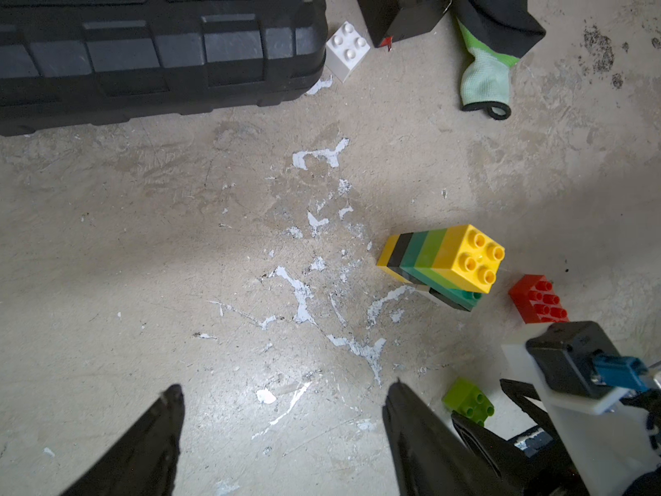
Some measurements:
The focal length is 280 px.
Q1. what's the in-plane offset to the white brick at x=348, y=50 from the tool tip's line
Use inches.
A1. 2 right and 5 up

